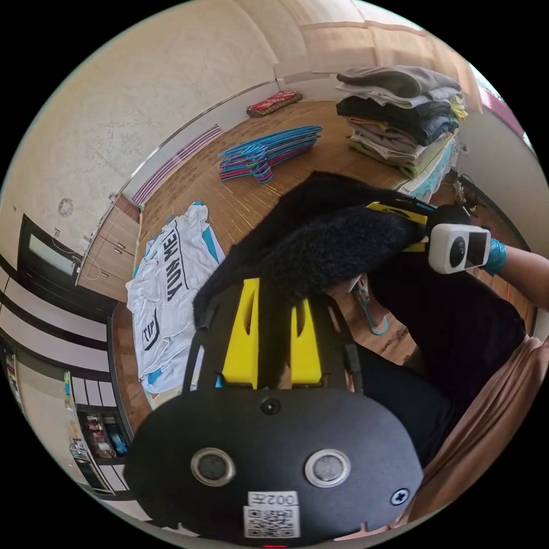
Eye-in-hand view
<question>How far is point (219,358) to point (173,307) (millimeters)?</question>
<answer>They're about 507 millimeters apart.</answer>
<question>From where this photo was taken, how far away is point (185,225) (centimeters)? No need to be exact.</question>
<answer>That's 61 centimeters.</answer>
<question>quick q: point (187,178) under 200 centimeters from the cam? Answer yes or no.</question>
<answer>Yes.</answer>
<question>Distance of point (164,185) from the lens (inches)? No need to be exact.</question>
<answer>Looks like 51 inches.</answer>
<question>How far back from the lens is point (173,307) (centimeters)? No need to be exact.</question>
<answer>That's 46 centimeters.</answer>
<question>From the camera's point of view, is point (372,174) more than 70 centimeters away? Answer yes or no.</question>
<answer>No.</answer>
